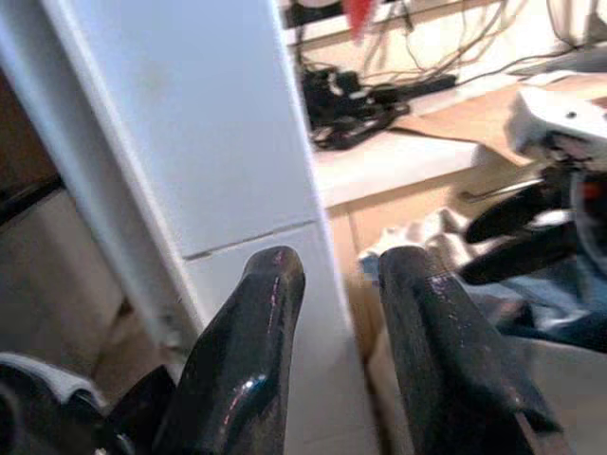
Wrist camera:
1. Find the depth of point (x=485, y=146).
573 millimetres
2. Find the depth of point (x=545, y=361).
310 millimetres
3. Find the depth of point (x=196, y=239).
330 millimetres
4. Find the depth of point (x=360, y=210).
612 millimetres
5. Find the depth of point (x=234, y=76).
284 millimetres
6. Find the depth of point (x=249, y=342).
64 millimetres
